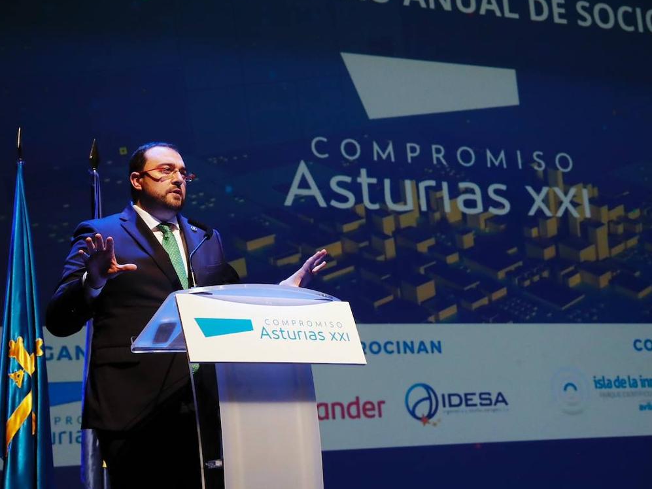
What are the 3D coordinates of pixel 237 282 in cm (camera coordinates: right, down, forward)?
(-24, 11, 258)

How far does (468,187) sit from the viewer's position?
484 centimetres

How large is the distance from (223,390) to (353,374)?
8.45ft

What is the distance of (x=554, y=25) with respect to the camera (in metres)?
5.27

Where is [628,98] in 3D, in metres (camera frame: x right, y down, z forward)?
(1.72, -0.83, 5.33)

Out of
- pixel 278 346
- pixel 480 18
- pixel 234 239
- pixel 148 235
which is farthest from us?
pixel 480 18

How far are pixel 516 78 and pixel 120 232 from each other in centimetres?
329

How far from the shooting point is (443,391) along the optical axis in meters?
4.56

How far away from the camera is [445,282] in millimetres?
4679

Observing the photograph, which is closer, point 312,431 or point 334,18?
point 312,431

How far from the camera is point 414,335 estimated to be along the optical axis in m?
4.55

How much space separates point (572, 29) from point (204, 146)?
233cm

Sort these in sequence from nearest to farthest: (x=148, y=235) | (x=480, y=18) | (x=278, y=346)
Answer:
(x=278, y=346) < (x=148, y=235) < (x=480, y=18)

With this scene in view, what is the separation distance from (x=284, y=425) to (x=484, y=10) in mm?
3724

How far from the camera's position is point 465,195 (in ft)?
15.8

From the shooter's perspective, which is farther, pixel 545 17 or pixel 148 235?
pixel 545 17

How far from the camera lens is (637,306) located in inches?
200

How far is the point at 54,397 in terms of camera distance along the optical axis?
3.88 meters

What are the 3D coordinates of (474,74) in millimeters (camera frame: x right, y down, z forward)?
(794, -908, 5008)

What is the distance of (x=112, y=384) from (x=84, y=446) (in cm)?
86

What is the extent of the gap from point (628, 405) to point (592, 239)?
0.90 m

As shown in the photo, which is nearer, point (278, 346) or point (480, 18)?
point (278, 346)

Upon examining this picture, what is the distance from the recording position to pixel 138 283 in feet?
7.43
